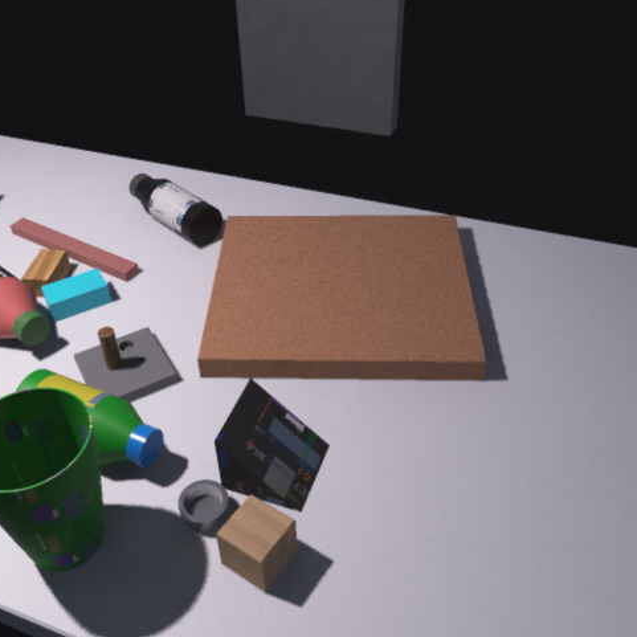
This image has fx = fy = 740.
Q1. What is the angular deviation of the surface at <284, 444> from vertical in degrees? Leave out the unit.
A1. 49

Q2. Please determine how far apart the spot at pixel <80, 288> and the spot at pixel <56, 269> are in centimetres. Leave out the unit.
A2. 4.7

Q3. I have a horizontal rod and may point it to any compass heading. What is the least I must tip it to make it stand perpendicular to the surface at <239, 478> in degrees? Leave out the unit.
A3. 0

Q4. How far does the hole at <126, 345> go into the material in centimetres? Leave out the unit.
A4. 0.7

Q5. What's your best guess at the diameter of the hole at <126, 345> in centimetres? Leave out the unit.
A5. 1.4

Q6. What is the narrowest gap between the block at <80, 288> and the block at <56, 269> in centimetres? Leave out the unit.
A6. 0.6

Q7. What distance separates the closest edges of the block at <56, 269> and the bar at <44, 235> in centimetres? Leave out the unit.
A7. 1.2

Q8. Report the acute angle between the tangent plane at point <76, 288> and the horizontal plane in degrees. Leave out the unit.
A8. 1

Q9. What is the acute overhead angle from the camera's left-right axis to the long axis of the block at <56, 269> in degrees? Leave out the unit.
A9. 84

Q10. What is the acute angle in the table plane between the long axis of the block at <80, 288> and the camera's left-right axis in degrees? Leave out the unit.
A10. 31

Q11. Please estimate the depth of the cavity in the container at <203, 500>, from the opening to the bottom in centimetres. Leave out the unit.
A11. 1.1

